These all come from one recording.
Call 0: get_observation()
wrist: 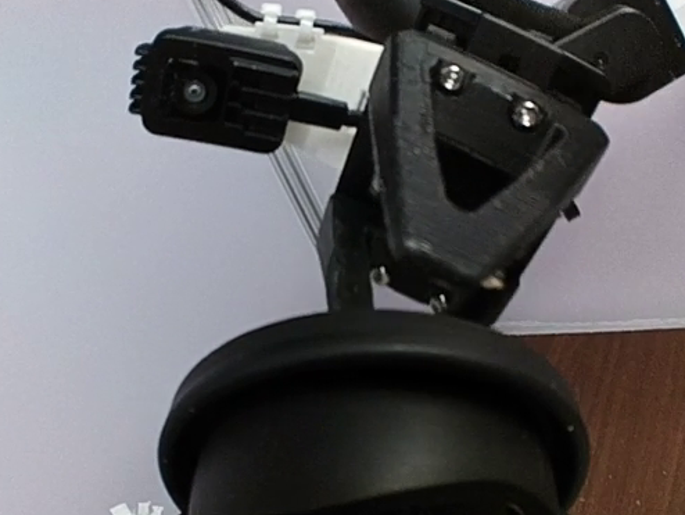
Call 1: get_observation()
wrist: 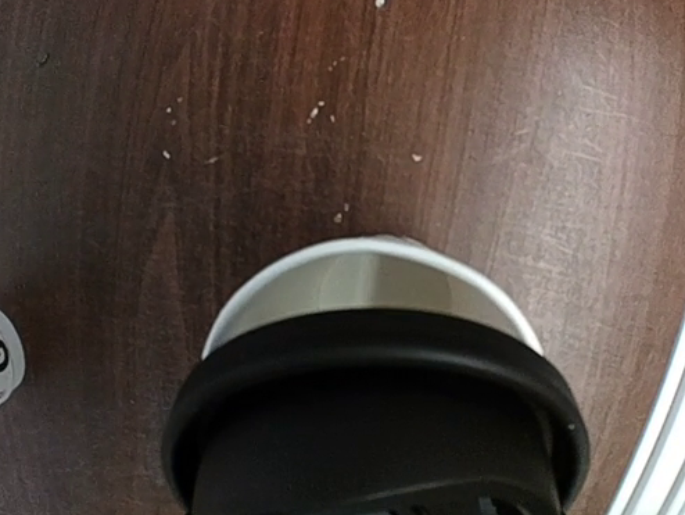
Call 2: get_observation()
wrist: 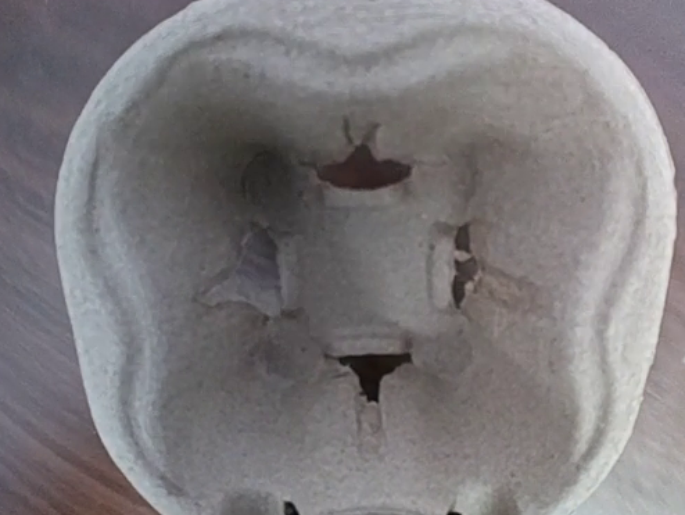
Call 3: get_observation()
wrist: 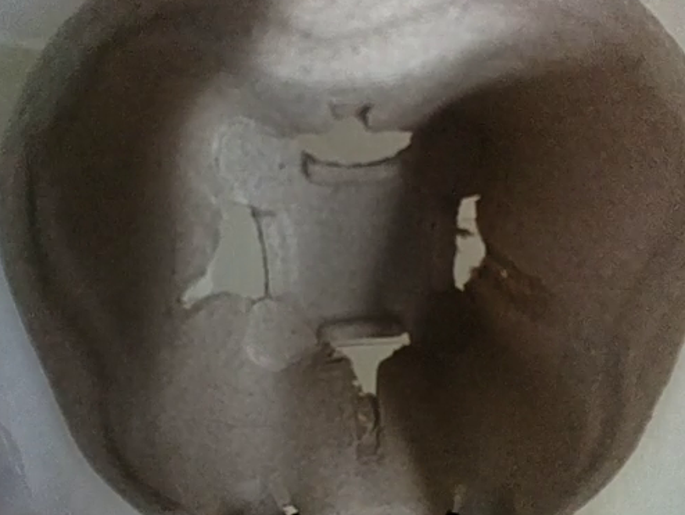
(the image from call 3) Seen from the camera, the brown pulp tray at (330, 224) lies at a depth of 95 mm.
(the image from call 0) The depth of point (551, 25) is 165 mm.
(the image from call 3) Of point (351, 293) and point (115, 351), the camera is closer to point (115, 351).
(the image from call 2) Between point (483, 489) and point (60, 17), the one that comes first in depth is point (483, 489).
